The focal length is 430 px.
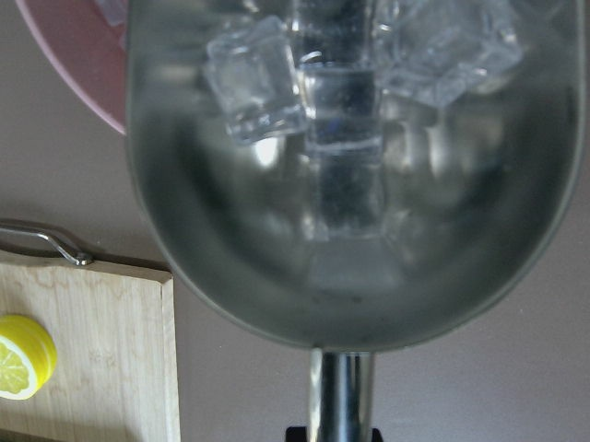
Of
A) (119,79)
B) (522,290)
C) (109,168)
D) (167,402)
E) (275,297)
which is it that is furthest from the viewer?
(167,402)

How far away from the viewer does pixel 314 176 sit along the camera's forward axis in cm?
11.3

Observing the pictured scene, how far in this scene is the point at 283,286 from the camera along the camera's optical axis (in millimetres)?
113

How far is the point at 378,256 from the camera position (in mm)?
111

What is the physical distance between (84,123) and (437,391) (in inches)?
11.79

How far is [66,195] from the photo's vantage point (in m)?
0.301

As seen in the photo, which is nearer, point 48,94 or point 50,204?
point 48,94

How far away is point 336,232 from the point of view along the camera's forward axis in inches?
4.36

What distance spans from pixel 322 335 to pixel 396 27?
0.084 metres

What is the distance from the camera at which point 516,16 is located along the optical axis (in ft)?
0.535

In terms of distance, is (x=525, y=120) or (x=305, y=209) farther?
(x=525, y=120)

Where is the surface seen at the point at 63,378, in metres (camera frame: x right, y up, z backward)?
(-0.184, -0.125, -0.335)

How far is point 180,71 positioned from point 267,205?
45 millimetres

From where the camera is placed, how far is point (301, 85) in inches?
4.52

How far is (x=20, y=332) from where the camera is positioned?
1.020ft

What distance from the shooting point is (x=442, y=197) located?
11.6cm

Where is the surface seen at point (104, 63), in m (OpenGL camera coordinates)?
(-0.082, 0.067, -0.183)

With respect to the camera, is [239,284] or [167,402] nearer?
[239,284]

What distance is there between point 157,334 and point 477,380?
0.731 ft

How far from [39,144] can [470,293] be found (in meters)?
0.288

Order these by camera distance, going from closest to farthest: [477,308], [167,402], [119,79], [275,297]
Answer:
[275,297]
[477,308]
[119,79]
[167,402]

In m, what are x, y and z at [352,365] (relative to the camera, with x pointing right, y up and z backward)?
(0.013, -0.034, -0.101)

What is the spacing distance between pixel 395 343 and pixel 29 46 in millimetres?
286
